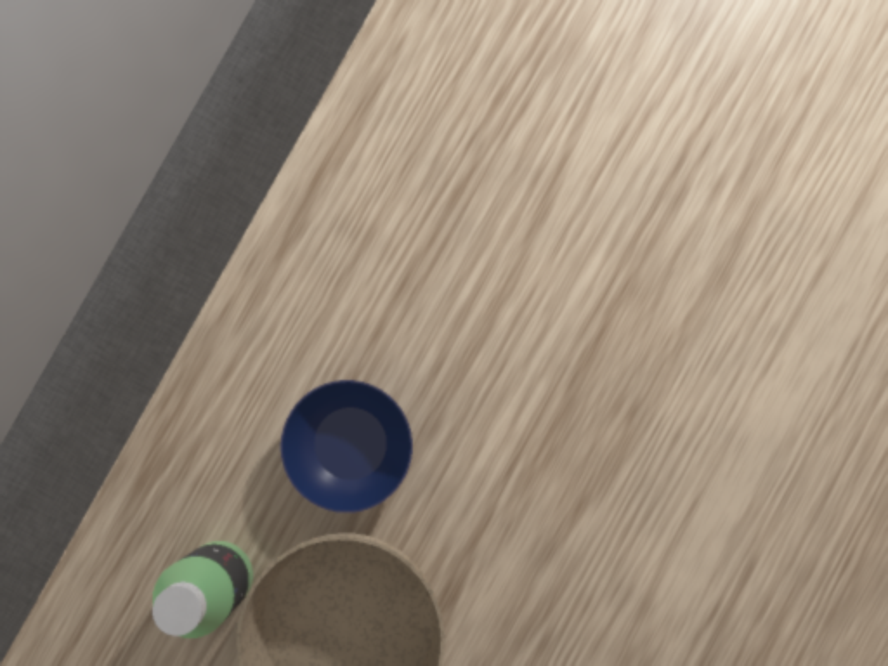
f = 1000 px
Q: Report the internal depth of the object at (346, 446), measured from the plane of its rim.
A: approximately 28 millimetres
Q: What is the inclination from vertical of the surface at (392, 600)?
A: approximately 90°
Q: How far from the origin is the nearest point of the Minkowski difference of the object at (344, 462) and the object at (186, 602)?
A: approximately 64 millimetres
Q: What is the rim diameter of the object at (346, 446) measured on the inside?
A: approximately 90 millimetres
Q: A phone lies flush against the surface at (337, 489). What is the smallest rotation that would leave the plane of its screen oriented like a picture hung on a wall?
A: approximately 45°
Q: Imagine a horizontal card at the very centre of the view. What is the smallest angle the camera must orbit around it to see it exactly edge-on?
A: approximately 87°
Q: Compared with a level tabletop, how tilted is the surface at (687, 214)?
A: approximately 0°
